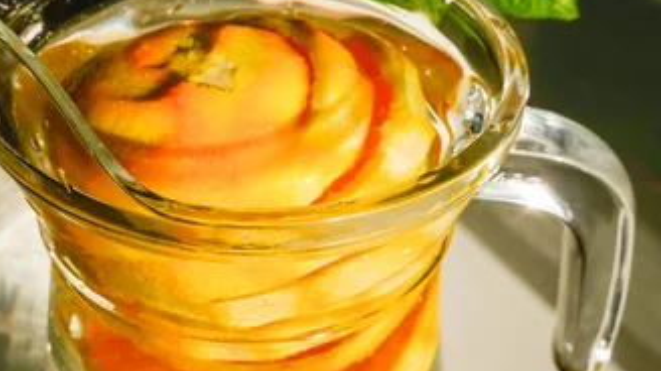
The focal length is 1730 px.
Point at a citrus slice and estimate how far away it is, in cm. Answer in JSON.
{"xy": [254, 113], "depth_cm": 37.5}
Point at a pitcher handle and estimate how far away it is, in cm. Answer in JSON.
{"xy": [587, 236], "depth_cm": 43.3}
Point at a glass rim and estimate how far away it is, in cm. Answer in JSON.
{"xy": [252, 218], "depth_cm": 34.5}
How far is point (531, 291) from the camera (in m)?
0.560
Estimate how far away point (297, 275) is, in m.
0.354
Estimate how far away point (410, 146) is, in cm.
37.8
